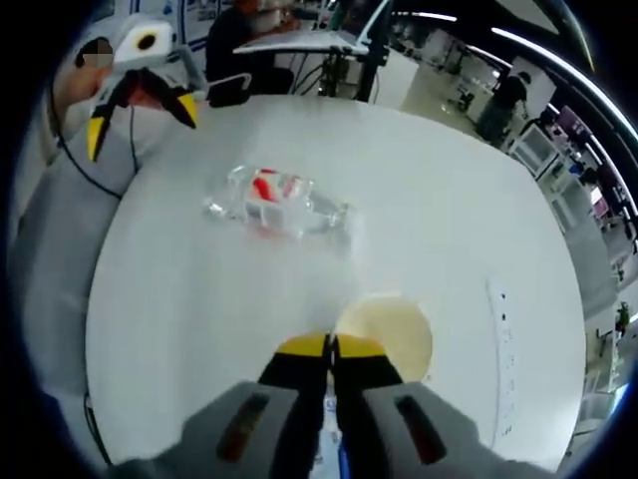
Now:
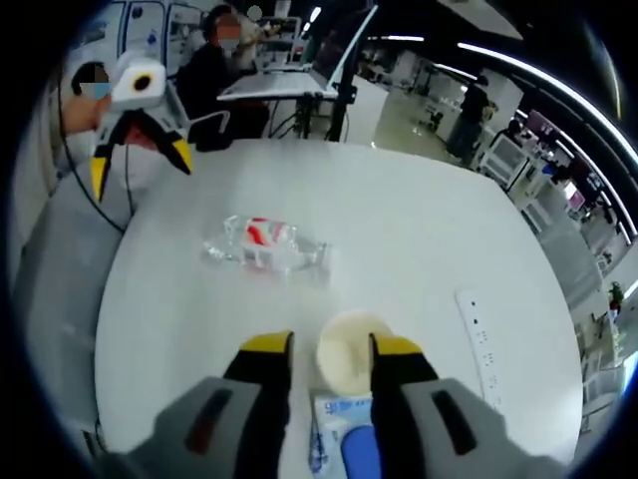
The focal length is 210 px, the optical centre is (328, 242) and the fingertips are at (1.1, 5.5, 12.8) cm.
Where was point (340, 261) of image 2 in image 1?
[364, 227]
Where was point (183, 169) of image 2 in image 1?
[188, 123]
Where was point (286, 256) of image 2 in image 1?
[299, 216]
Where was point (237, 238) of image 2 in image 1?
[242, 192]
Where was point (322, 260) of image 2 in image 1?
[343, 224]
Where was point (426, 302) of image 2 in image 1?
[456, 288]
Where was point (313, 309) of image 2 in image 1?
[330, 282]
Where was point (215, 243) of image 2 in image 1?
[218, 200]
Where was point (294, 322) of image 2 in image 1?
[308, 297]
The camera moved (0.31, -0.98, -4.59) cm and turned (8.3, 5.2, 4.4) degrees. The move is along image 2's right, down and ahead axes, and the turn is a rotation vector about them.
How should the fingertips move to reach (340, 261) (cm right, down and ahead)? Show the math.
Match in image 1: (364, 227)
Lens distortion: small
Without the rotation = (364, 227) rotated by (-8.3, -5.2, -4.4) degrees = (345, 256)
Parallax in x = 345 - 340 = 5 px, too small to triangulate
Estimated depth ≈ 29.5 cm
Right of the camera = (x - centre x) × depth / focal length = (340 - 328) × 29.5 / 210 = 1.7 cm
Down from the camera = (y - centre y) × depth / focal length = (261 - 242) × 29.5 / 210 = 2.7 cm
Offset = (right, down, depth) - fingertips = (1.7, 2.7, 29.5) - (1.1, 5.5, 12.8) = (0.6, -2.8, 16.7) cm
Between the fingers? no
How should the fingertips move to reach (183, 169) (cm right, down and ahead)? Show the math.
Match in image 1: (188, 123)
Lens distortion: too large to triangulate
Estimated depth ≈ 19.1 cm
Right of the camera ≈ -17.0 cm
Down from the camera ≈ -8.5 cm
Offset = (right, down, depth) - fingertips = (-17.0, -8.5, 19.1) - (1.1, 5.5, 12.8) = (-18.1, -14.0, 6.3) cm
Between the fingers? no
